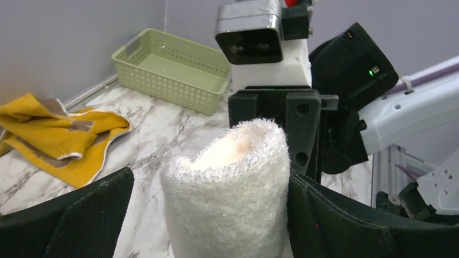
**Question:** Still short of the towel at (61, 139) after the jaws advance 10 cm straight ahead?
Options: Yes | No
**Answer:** Yes

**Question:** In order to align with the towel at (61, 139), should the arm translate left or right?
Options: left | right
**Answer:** left

